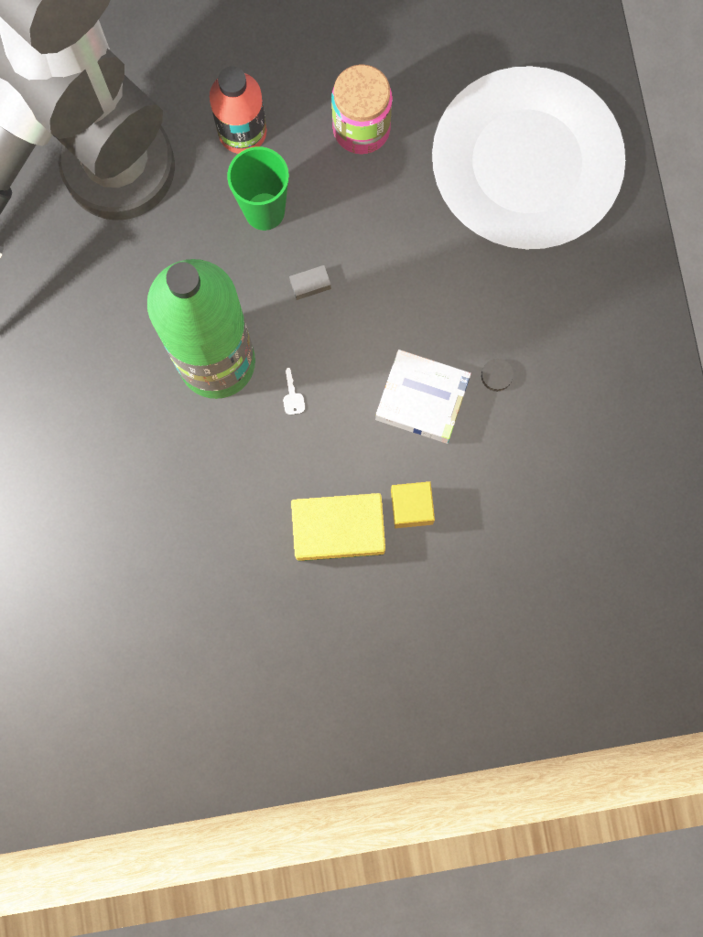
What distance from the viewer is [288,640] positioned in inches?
59.10

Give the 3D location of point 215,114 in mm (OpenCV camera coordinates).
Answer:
(-151, -393, 1516)

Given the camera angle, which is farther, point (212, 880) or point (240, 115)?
point (240, 115)

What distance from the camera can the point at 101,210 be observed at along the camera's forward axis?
1553 mm

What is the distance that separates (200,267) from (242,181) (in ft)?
0.868

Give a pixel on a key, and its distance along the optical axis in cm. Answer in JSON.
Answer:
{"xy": [293, 398], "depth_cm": 154.3}

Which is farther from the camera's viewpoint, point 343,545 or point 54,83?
point 343,545

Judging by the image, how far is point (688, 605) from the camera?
150.6cm

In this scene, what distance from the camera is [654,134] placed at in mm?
2529

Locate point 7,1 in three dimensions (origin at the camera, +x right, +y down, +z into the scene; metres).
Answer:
(-0.282, -0.383, 1.120)

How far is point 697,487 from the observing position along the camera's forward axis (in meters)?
1.528

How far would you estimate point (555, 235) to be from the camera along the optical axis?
1563 mm

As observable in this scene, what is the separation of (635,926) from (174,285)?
1545 mm

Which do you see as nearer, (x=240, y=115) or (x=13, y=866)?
(x=13, y=866)

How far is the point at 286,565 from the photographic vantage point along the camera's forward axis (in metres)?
1.515

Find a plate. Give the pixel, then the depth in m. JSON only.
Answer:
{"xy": [528, 157], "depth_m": 1.589}

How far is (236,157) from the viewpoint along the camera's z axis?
148.0 centimetres

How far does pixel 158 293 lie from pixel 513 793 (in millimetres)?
564

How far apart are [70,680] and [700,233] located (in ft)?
5.015
